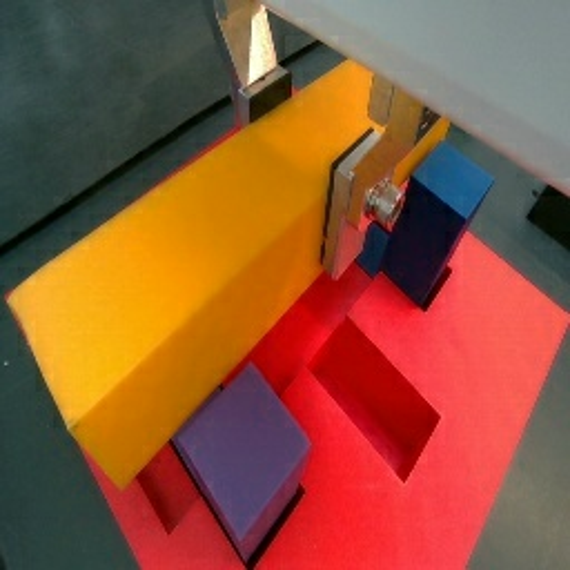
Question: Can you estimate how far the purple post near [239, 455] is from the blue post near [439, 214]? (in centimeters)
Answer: Around 12.4 centimeters.

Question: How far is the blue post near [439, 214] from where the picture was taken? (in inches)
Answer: That's 6.5 inches.

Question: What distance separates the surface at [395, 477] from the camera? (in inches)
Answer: The depth is 6.3 inches.

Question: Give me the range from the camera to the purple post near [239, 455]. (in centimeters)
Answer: Approximately 10.7 centimeters.

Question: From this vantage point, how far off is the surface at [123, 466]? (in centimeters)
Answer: It's about 9.6 centimeters away.

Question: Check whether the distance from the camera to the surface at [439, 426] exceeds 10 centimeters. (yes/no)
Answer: yes

